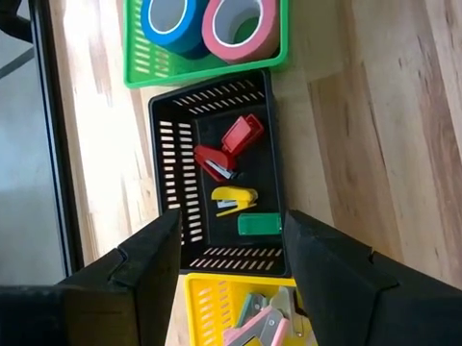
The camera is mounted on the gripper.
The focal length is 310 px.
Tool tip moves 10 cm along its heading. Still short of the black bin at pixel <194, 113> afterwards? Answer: yes
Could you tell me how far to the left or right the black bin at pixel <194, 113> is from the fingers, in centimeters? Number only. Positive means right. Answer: -2.2
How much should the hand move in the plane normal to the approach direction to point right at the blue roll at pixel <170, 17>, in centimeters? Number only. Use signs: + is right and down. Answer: [-4.1, -9.2]
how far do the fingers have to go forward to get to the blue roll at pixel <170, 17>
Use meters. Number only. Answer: 0.200
